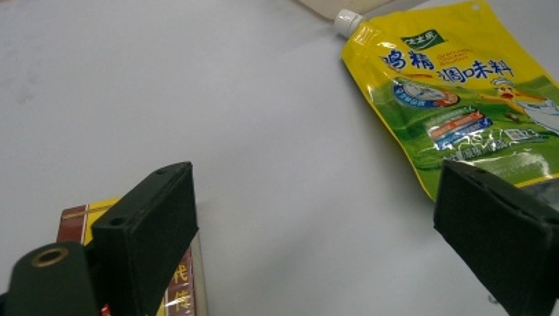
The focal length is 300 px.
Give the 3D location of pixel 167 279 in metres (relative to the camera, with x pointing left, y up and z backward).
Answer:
(0.030, -0.033, -0.080)

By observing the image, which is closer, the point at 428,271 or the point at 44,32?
the point at 428,271

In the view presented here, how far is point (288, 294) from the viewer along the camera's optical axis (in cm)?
14.3

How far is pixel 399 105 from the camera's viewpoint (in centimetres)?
18.7

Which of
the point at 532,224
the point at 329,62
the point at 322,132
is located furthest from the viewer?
the point at 329,62

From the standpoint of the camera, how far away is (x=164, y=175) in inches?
3.49

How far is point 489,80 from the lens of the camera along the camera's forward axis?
0.218 m

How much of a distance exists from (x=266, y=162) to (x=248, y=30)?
0.155 meters

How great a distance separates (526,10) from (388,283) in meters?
0.322

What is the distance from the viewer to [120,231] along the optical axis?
0.205ft

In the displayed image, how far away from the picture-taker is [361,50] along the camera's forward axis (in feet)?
0.781

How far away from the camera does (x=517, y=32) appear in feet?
0.888

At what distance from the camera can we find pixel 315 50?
26.0cm

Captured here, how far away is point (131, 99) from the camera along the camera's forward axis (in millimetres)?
229

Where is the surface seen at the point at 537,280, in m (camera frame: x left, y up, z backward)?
(-0.054, -0.026, -0.061)

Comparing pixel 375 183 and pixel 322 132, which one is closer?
pixel 375 183

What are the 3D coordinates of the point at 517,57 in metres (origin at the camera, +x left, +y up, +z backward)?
(-0.192, 0.082, -0.237)

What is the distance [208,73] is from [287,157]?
107 millimetres

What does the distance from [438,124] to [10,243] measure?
0.805 ft

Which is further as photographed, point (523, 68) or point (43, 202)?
point (523, 68)

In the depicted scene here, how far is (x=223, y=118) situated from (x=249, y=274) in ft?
0.364

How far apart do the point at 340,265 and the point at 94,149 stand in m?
0.174

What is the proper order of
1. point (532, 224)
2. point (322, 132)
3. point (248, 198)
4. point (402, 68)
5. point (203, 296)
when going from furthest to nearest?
point (402, 68), point (322, 132), point (248, 198), point (203, 296), point (532, 224)
